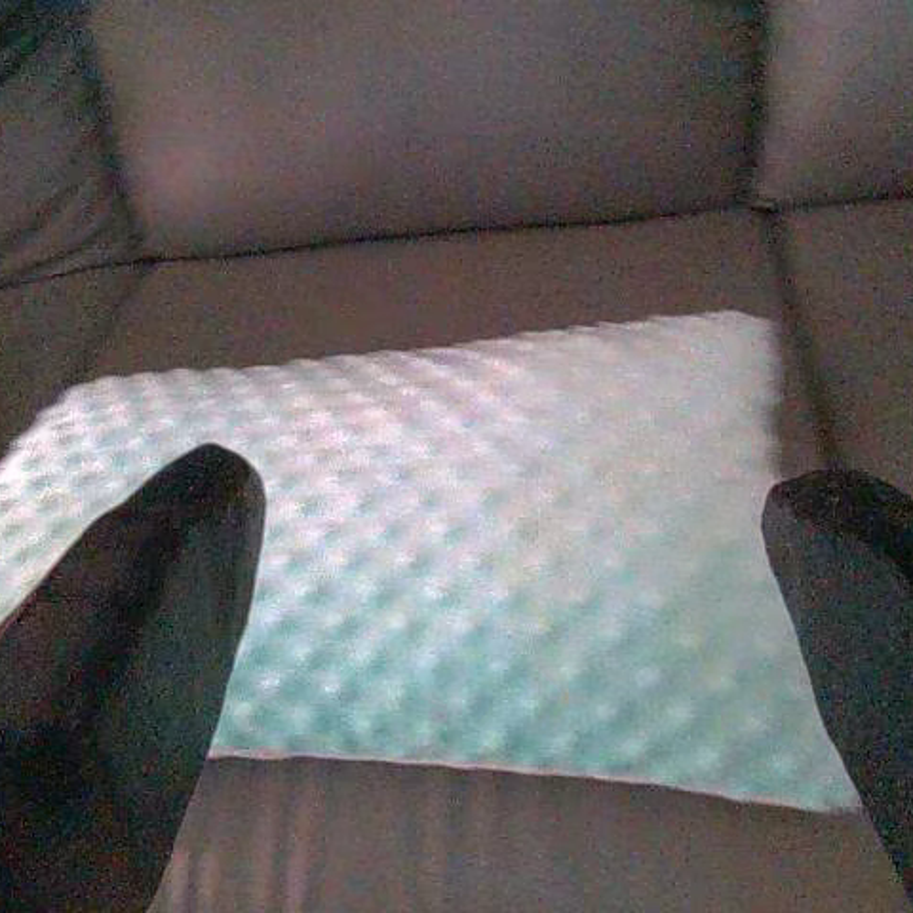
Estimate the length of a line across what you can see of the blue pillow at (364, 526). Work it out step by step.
Physical span ≈ 20.0 cm
Opposite edges: (359, 759), (369, 354)
Apparent span = √((369 − 359)² + (759 − 354)²) = 405 px
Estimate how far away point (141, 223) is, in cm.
68.7
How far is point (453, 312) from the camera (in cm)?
55.4
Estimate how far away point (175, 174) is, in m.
0.641
